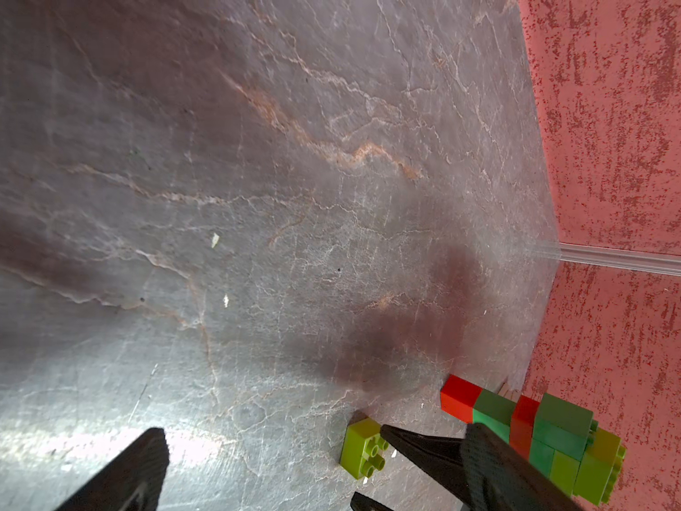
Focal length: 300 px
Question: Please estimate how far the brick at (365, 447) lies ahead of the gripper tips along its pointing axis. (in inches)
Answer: 3.6 inches.

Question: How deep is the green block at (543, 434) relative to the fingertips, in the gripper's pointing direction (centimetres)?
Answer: 13.1 centimetres.

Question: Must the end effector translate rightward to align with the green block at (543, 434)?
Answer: Yes.

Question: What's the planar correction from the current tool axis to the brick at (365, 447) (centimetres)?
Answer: 3.9 centimetres to the right, 13.6 centimetres down.

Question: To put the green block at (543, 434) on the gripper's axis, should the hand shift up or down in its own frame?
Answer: Down.

